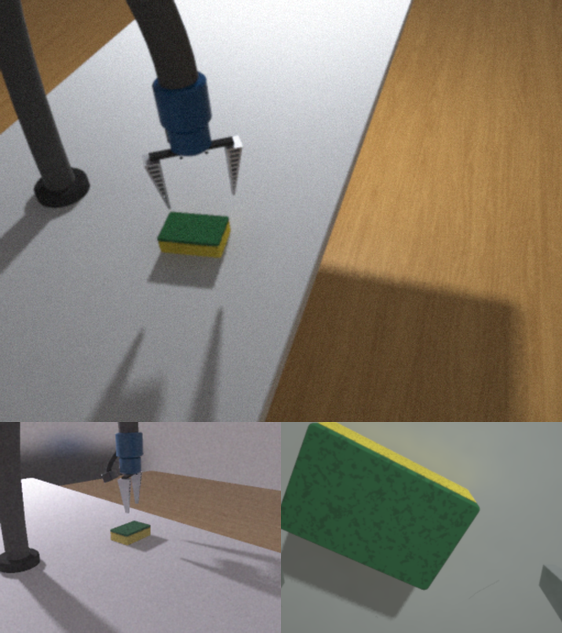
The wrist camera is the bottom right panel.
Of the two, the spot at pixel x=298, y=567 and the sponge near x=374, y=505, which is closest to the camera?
The nearer one is the sponge near x=374, y=505.
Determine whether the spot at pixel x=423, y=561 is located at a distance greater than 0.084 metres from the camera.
yes
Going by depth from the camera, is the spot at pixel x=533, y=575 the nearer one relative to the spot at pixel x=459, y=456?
no
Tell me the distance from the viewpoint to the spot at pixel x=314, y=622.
Approximately 0.202 metres.
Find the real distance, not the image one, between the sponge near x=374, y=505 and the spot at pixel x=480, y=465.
approx 0.071 metres
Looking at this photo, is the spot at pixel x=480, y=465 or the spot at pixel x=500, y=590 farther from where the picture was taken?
The spot at pixel x=500, y=590 sits farther back.
